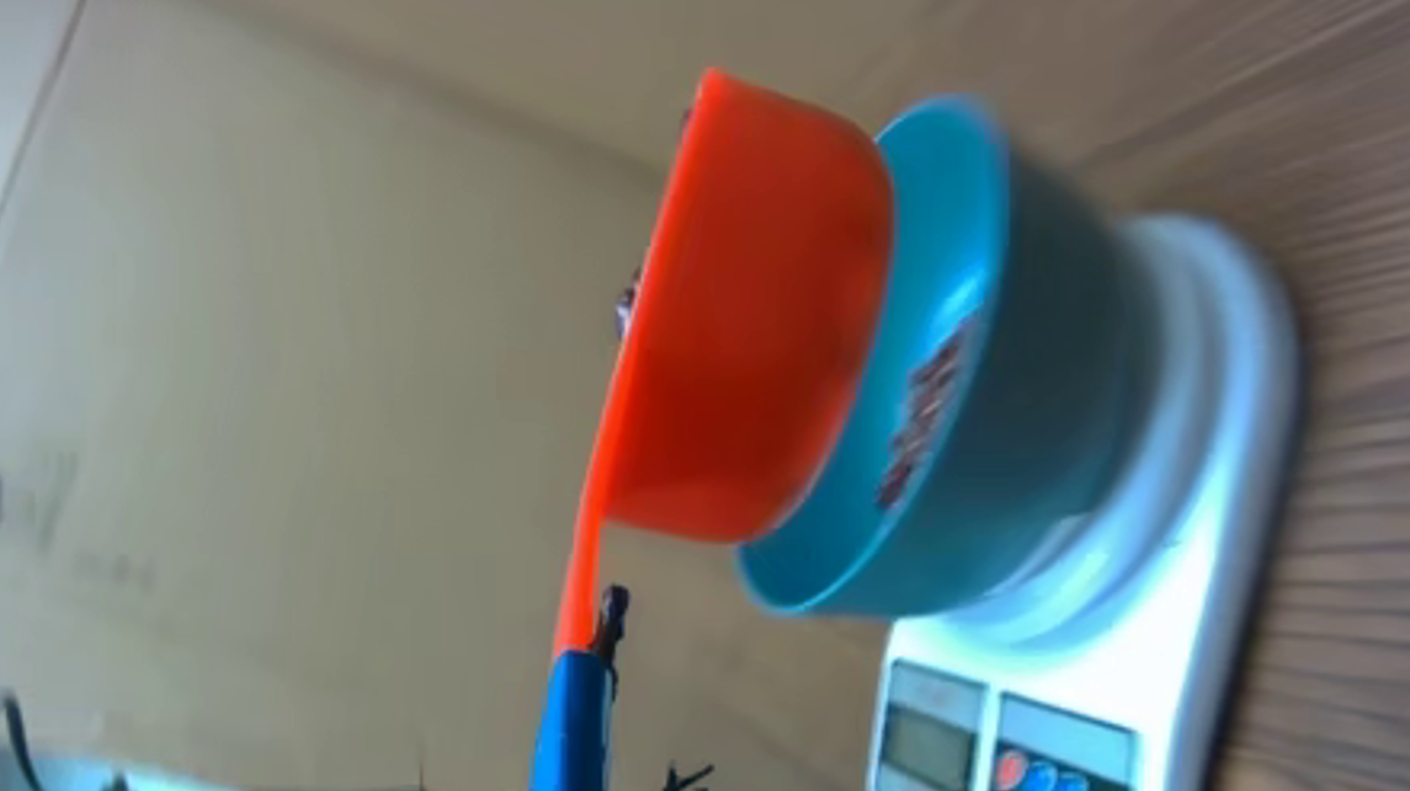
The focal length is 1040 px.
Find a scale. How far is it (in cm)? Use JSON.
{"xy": [1052, 690], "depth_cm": 31.5}
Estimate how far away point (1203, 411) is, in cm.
27.8
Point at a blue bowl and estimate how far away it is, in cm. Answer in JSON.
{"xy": [1007, 257], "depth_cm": 25.6}
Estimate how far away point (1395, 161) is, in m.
0.279
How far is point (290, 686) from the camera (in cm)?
112.2
